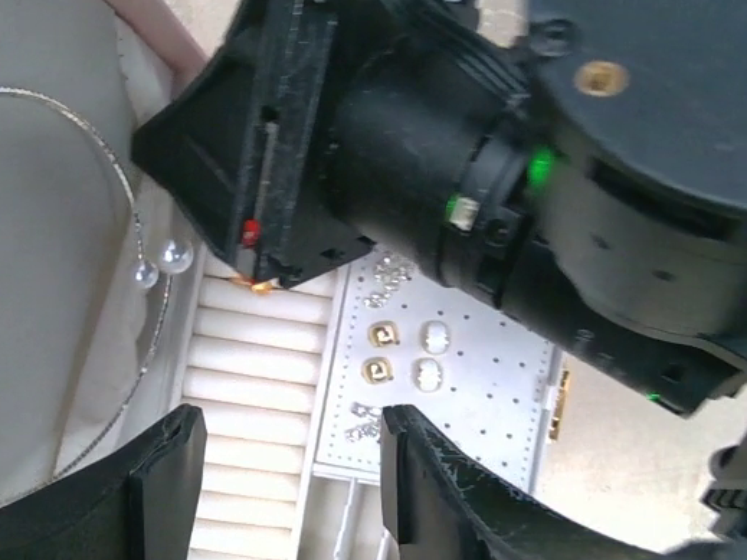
Suppose the pearl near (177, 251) gets nudged to the left in the picture; would it end up more centred?
=> no
Moving the pearl which way, left or right, would make it more off-centre in the picture?
=> left
